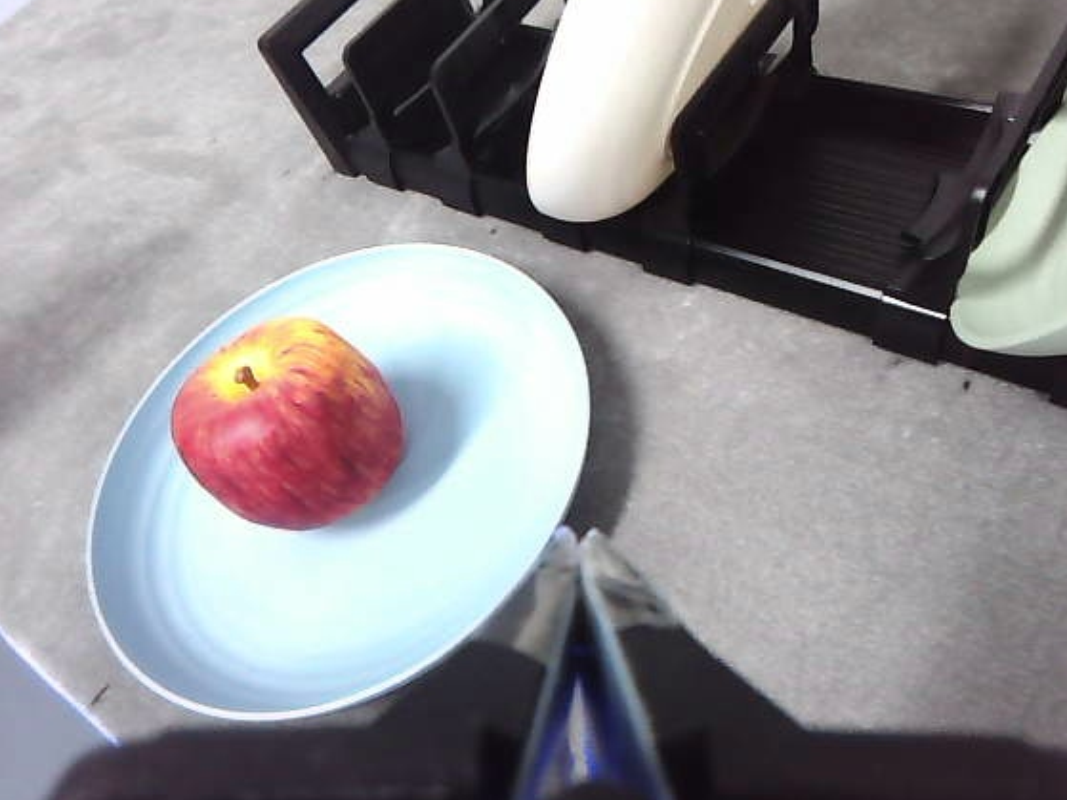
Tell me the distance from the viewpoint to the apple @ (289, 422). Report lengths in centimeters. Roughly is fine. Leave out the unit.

28

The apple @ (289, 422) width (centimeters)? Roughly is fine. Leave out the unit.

7

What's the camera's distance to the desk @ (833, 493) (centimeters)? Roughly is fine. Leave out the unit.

29

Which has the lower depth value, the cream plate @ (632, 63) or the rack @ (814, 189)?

cream plate

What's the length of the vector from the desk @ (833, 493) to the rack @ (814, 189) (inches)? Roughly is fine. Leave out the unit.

5

